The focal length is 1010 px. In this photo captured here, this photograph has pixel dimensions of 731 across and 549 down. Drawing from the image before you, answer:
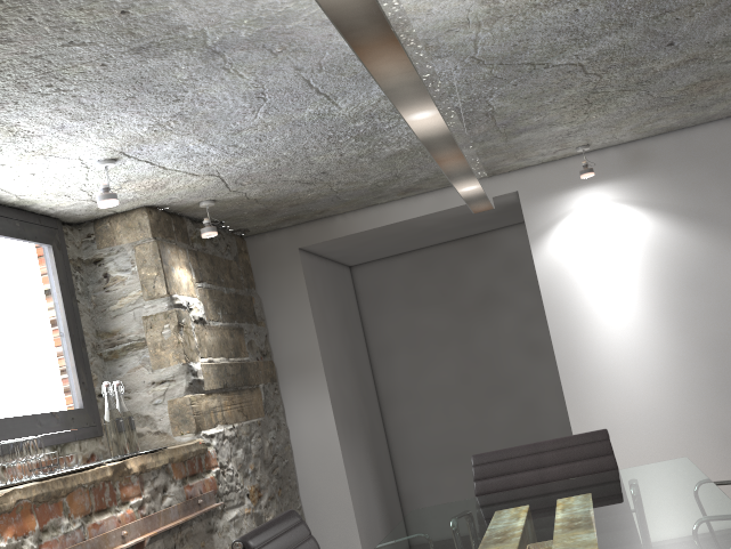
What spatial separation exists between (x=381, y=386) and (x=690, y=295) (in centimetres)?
244

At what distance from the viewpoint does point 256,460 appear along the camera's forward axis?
16.7 feet

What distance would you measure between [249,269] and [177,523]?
2.17 metres

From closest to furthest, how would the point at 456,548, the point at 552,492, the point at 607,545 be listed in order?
1. the point at 607,545
2. the point at 456,548
3. the point at 552,492

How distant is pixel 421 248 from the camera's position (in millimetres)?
7085

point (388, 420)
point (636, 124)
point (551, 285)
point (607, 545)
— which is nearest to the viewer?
point (607, 545)

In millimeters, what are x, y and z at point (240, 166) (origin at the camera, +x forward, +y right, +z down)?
(4242, -520, -448)

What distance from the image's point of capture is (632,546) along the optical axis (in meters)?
2.00

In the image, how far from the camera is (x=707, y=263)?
212 inches

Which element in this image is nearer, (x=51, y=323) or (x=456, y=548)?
(x=456, y=548)

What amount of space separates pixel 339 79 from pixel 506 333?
3.85m

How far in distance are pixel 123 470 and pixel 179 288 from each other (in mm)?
1208

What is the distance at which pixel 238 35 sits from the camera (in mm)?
2817

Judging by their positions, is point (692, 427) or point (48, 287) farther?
point (692, 427)

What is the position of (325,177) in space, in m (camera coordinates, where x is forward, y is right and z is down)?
(4.79, -0.19, -0.45)

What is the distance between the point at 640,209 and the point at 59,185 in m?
3.08

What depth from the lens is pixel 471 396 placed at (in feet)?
22.8

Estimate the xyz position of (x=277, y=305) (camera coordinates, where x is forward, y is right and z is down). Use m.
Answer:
(5.85, -0.51, 0.18)

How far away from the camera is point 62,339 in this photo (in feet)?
14.1

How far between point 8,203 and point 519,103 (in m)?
2.09

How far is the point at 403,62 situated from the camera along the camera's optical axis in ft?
5.36

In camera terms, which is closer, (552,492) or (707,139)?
(552,492)

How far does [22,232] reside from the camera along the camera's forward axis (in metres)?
4.14
